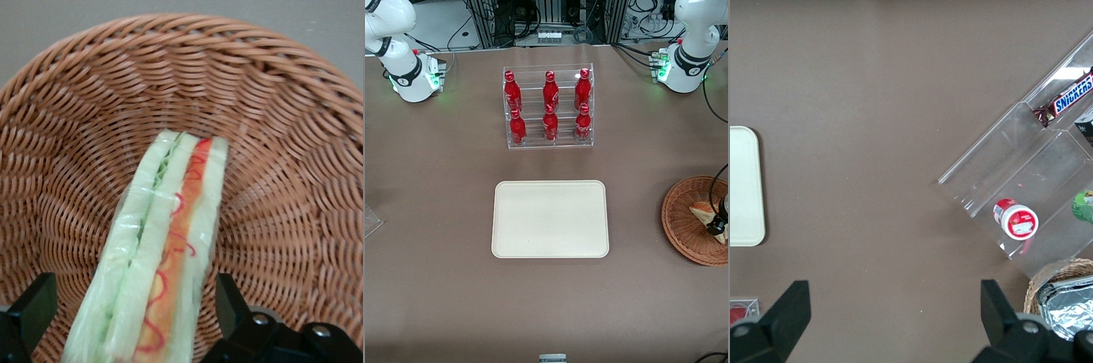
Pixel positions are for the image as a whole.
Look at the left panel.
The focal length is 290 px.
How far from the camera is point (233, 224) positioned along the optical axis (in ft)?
0.698

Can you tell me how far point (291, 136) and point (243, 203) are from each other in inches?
2.15

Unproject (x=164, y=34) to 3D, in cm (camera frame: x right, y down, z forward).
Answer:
(-0.9, -8.0, 16.0)

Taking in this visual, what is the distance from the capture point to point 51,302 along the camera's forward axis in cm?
13.8

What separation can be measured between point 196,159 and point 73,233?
0.377 ft

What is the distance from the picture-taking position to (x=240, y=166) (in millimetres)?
207

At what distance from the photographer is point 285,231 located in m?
0.209

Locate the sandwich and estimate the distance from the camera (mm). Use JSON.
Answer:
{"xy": [166, 250], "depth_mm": 137}

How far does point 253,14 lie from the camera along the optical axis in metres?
0.204

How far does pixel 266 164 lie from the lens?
8.12 inches

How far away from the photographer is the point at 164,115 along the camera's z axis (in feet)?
0.686

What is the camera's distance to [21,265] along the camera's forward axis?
22.3 cm

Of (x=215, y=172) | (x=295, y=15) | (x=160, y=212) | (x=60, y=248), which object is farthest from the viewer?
(x=60, y=248)

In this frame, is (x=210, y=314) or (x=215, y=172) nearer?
(x=215, y=172)

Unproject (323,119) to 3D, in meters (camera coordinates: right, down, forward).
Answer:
(0.078, -0.035, 0.168)

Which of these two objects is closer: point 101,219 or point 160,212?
point 160,212

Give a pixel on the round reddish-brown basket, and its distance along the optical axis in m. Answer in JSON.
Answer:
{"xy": [45, 190], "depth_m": 0.225}

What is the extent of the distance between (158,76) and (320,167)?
0.385 ft

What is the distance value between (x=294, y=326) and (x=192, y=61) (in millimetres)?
195
